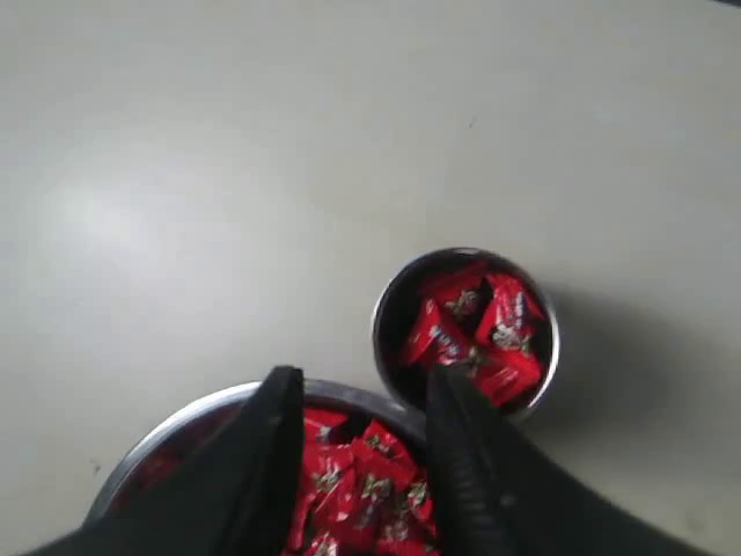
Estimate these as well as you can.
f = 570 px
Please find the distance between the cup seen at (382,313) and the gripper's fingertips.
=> ~91 mm
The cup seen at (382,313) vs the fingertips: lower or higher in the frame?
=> higher
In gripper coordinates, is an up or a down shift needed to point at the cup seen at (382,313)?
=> down
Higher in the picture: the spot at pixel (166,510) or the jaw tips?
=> the jaw tips
